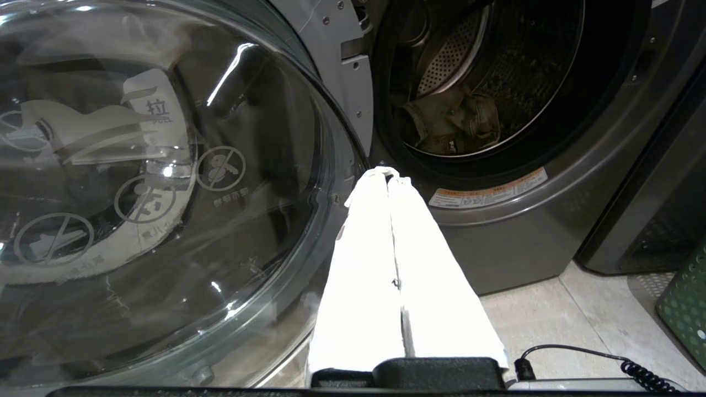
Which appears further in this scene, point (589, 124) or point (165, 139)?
point (589, 124)

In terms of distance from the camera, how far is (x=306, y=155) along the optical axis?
0.431m

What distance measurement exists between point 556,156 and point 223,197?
60.1 centimetres

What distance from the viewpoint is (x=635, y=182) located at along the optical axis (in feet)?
2.520

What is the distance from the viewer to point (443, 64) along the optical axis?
106.1 cm

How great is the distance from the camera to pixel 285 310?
510 millimetres

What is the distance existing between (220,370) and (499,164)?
596mm

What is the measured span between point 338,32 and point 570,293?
897mm

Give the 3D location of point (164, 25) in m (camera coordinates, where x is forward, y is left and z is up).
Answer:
(0.261, 0.137, 0.130)

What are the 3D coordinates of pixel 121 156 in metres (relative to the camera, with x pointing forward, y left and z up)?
(0.311, 0.200, 0.040)

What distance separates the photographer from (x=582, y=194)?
0.718 meters

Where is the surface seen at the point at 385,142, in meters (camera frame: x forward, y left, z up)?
(0.577, -0.052, 0.096)

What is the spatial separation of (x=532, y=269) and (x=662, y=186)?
0.314 m

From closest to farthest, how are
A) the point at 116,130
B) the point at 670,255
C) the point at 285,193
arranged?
the point at 116,130
the point at 285,193
the point at 670,255

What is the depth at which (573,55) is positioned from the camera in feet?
2.209

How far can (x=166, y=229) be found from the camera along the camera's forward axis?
37.3cm

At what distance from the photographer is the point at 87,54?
0.830ft

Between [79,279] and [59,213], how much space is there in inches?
2.96

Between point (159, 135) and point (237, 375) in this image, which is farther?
point (237, 375)

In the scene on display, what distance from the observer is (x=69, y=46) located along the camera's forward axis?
0.241 m

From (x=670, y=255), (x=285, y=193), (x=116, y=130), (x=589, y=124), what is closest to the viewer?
(x=116, y=130)

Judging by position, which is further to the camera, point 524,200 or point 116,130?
point 524,200
